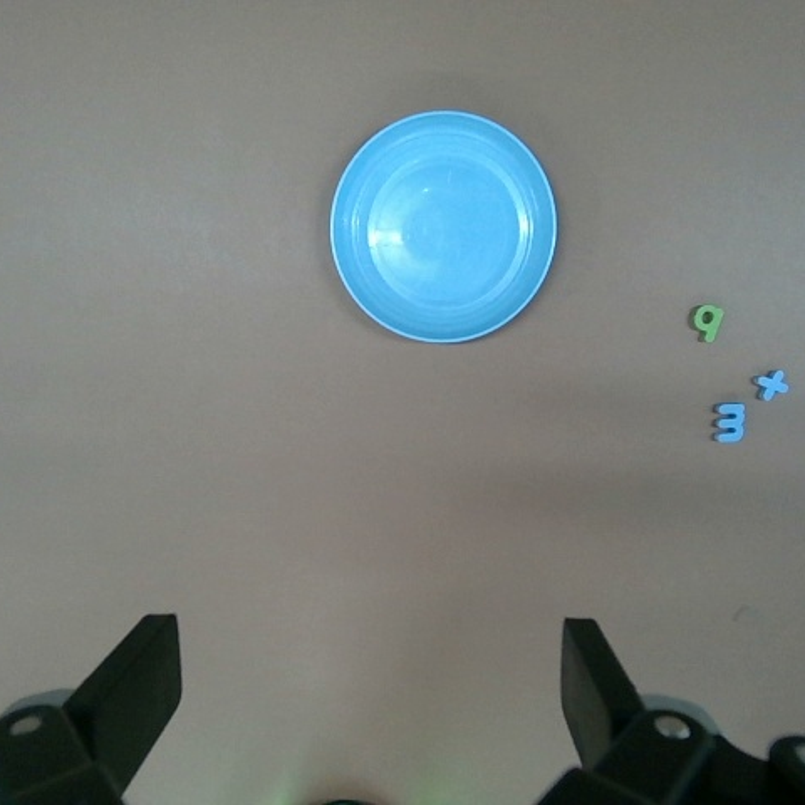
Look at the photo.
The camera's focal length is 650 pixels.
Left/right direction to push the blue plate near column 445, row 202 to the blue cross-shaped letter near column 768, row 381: right.
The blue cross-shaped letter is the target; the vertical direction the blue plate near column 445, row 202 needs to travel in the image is down.
